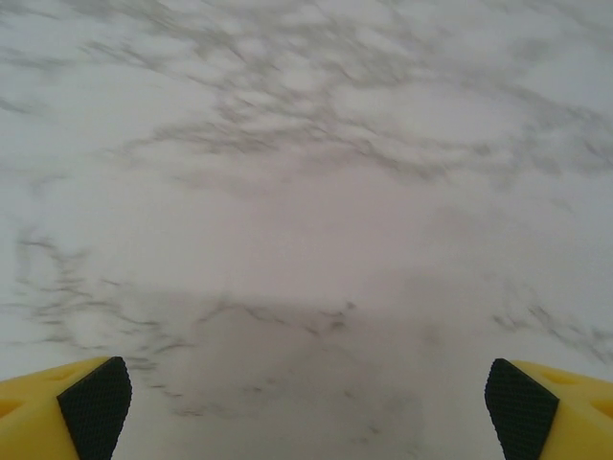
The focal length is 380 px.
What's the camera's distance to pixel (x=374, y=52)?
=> Around 26.1 cm
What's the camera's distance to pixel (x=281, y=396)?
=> Around 14.1 cm
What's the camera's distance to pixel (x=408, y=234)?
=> Around 18.5 cm
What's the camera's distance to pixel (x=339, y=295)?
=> Around 16.4 cm
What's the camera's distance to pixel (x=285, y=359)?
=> Around 14.8 cm
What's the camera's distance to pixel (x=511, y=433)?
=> Around 8.3 cm
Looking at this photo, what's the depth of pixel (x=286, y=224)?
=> Around 18.0 cm
